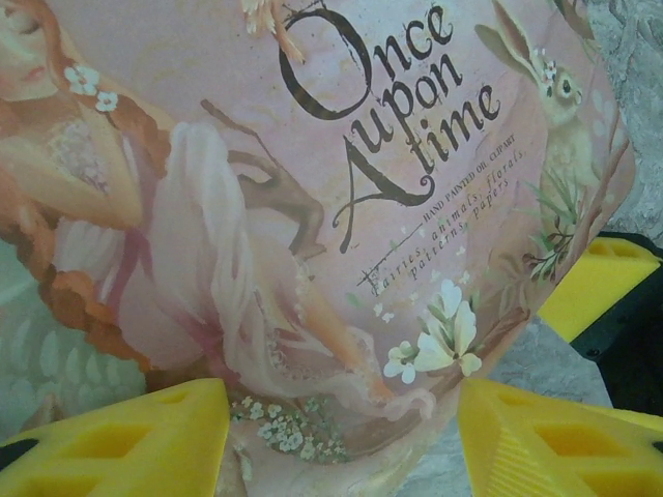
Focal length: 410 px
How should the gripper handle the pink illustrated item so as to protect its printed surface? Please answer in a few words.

Grip it gently by the edges.

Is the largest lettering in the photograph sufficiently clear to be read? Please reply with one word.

Yes

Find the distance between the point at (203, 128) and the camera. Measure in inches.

It's roughly 3.5 inches from the lens.

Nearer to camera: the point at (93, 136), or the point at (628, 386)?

I'd say the point at (93, 136).

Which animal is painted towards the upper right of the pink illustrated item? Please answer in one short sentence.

A rabbit with long ears is painted there.

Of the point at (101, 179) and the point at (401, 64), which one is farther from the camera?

The point at (401, 64), it's more distant.

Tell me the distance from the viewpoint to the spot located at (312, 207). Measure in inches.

The depth is 4.1 inches.

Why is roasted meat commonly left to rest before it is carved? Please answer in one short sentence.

Resting helps the meat to retain its juices when it is cut.

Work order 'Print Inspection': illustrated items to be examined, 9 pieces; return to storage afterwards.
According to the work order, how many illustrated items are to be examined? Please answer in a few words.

9 pieces

